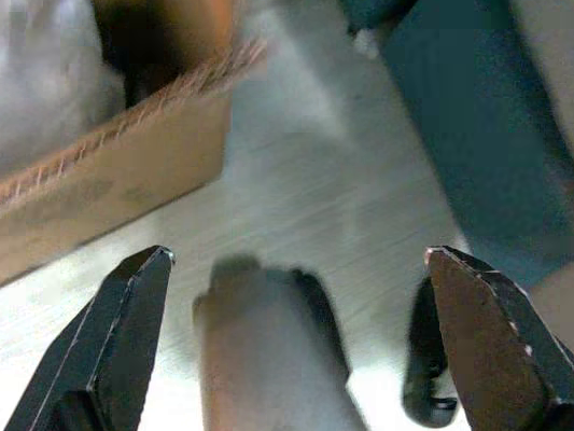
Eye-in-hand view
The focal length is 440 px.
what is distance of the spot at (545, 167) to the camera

427mm

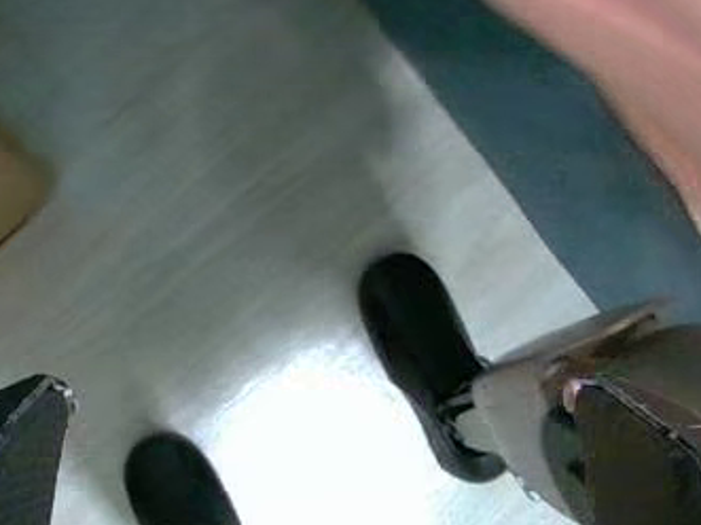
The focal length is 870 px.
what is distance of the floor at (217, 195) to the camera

652mm

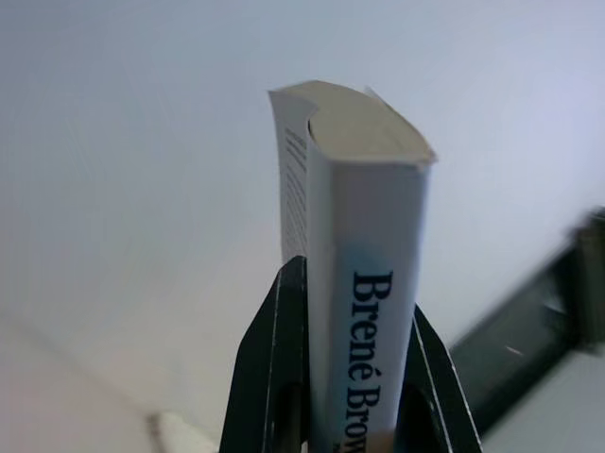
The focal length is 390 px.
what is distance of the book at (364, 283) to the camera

58mm

